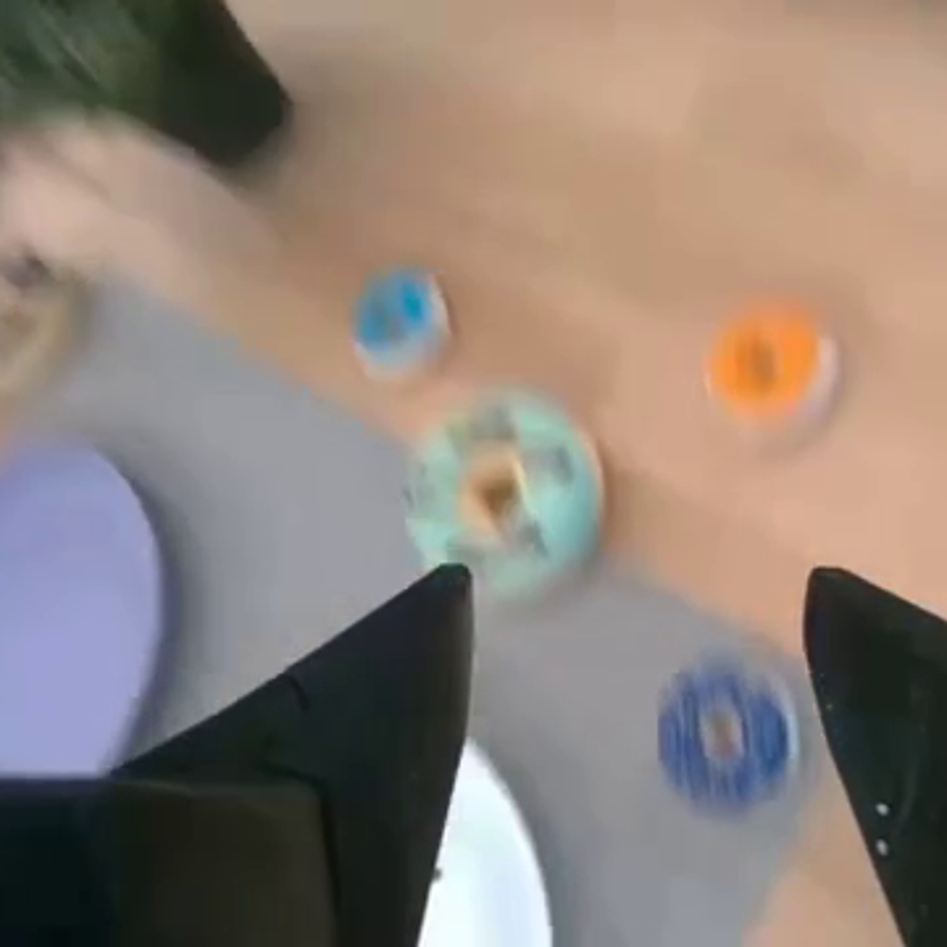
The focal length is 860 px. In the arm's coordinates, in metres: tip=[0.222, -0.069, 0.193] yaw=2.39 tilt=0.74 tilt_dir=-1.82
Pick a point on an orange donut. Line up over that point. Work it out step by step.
Orange donut: at (766, 366)
Spot straight below the gripper: (843, 681)
Gap right in the image ≈ -0.019 m
Gap up in the image ≈ 0.114 m
Image right, in the arm's axes = (cos(yaw), sin(yaw)) = (cos(2.39), sin(2.39)) = (-0.731, 0.683)
Image up, in the arm's axes = (-sin(yaw), cos(yaw)) = (-0.683, -0.731)
Move = gap right · image right + gap up · image up = -0.019 · (-0.731, 0.683) + 0.114 · (-0.683, -0.731) = (-0.064, -0.096) m
New position = tip + move = (0.222, -0.069) + (-0.064, -0.096) = (0.158, -0.165) m
Distance to move = √((-0.064)² + (-0.096)²) = 0.115 m
Lined up already (within 0.02 m)? 0.115 ≥ 0.02, so no
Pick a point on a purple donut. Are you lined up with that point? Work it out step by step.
Purple donut: at (727, 732)
Spot straight below the gripper: (843, 681)
Gap right in the image ≈ -0.041 m
Gap up in the image ≈ -0.016 m
Image right, in the arm's axes = (cos(yaw), sin(yaw)) = (cos(2.39), sin(2.39)) = (-0.731, 0.683)
Image up, in the arm's axes = (-sin(yaw), cos(yaw)) = (-0.683, -0.731)
Move = gap right · image right + gap up · image up = -0.041 · (-0.731, 0.683) + (-0.016) · (-0.683, -0.731) = (0.041, -0.016) m
New position = tip + move = (0.222, -0.069) + (0.041, -0.016) = (0.263, -0.085) m
Distance to move = √(0.041² + (-0.016)²) = 0.044 m
Lined up (within 0.02 m)? 0.044 ≥ 0.02, so no
